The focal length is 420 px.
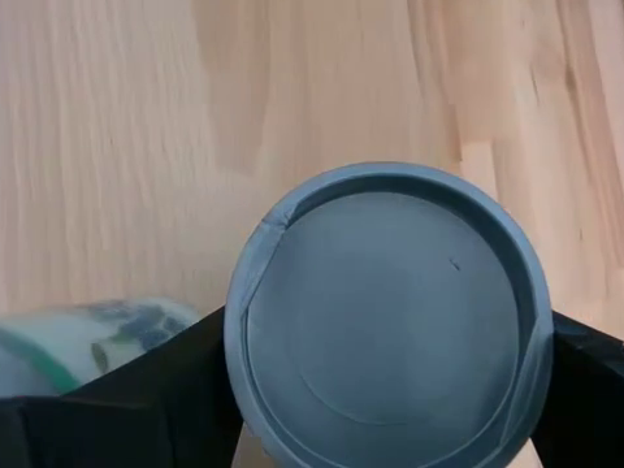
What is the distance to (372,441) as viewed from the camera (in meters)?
0.093

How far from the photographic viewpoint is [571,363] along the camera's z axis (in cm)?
7.2

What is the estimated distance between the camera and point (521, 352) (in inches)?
3.34

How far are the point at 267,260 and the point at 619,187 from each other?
12.28 inches

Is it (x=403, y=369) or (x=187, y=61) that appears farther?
(x=187, y=61)

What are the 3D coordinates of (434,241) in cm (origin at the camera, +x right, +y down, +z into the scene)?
(3.0, 0.2, 10.0)

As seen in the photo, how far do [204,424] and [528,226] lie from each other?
0.945 ft

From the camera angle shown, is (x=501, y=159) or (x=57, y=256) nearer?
(x=57, y=256)

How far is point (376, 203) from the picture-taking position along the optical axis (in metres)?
0.102

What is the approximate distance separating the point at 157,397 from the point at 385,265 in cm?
5.9

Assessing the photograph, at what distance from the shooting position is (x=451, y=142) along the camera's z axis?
30.8cm

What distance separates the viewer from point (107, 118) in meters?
0.173

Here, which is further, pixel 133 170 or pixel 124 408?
pixel 133 170

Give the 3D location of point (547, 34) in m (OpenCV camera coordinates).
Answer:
(0.181, -0.153, 0.309)

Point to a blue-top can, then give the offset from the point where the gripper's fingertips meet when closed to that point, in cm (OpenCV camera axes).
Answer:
(386, 312), offset (-0.1, -0.1, -0.9)

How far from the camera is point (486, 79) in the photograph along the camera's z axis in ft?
1.016

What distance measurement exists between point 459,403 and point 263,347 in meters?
0.046

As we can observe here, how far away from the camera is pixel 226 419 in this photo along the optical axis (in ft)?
0.269
